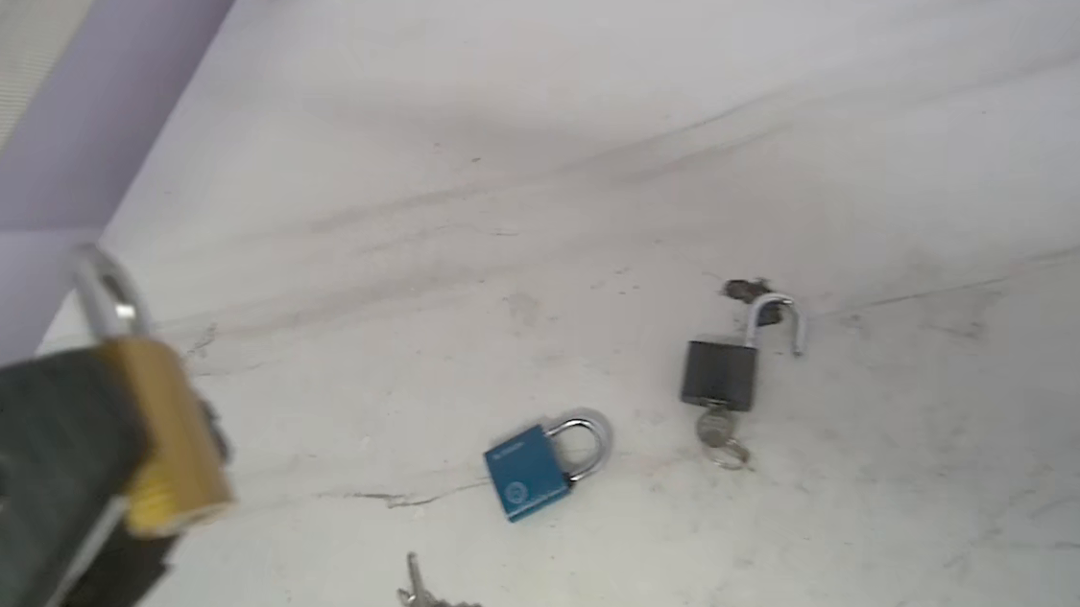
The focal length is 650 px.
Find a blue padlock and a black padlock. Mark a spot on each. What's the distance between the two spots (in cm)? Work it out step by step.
Blue padlock: pixel (529, 477), depth ≈ 32.7 cm
Black padlock: pixel (721, 364), depth ≈ 31.3 cm
Difference across the image ≈ 10.5 cm
Depth difference = 32.7 - 31.3 = 1.4 cm
Total distance = √(difference across the image² + depth difference²) = √(10.5² + 1.4²) = 10.6 cm
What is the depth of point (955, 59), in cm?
32.9
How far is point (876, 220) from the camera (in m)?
0.32
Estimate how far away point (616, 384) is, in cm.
34.0
